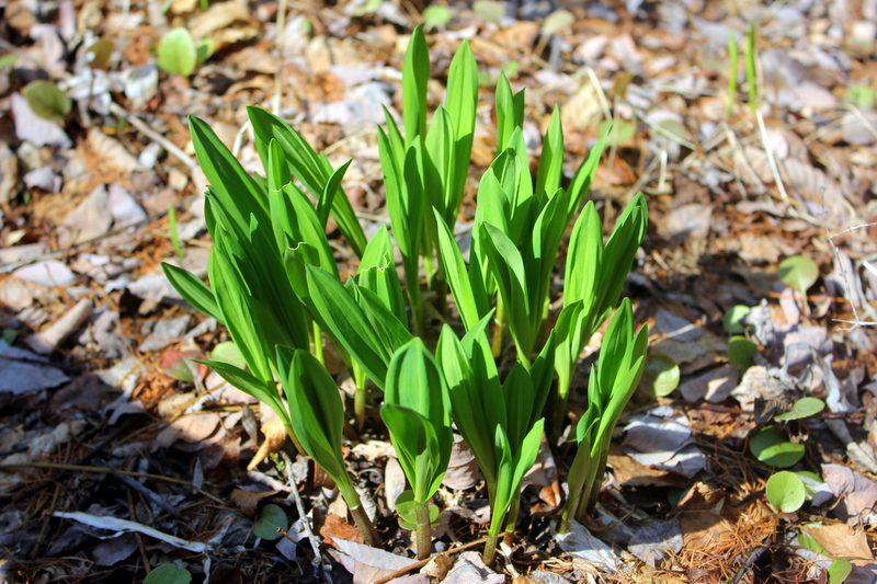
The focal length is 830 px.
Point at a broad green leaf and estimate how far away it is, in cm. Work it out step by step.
Position in the image: (460, 119)
Edges: (452, 222), (465, 41)
Span in the image = √((465 − 452)² + (222 − 41)²) = 181 px
Physical span ≈ 11.0 cm
Depth = focal length × physical span ÷ span in the image = 830 × 11.0 ÷ 181 = 50.4 cm
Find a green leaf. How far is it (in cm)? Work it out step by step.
Position in the image: (418, 418)
Edges: (411, 341), (426, 499)
Span in the image = √((426 − 411)² + (499 − 341)²) = 159 px
Physical span ≈ 7.1 cm
Depth = focal length × physical span ÷ span in the image = 830 × 7.1 ÷ 159 = 37.1 cm
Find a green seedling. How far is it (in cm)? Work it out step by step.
Position in the image: (496, 416)
Edges: (480, 320), (491, 563)
Span in the image = √((491 − 480)² + (563 − 320)²) = 243 px
Physical span ≈ 11.8 cm
Depth = focal length × physical span ÷ span in the image = 830 × 11.8 ÷ 243 = 40.3 cm
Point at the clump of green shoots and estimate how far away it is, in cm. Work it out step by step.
Position in the image: (391, 312)
Edges: (198, 159), (624, 404)
Span in the image = √((624 − 198)² + (404 − 159)²) = 491 px
Physical span ≈ 26.1 cm
Depth = focal length × physical span ÷ span in the image = 830 × 26.1 ÷ 491 = 44.1 cm
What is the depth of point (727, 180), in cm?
78.2
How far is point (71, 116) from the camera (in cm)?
75.7
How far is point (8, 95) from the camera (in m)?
0.76
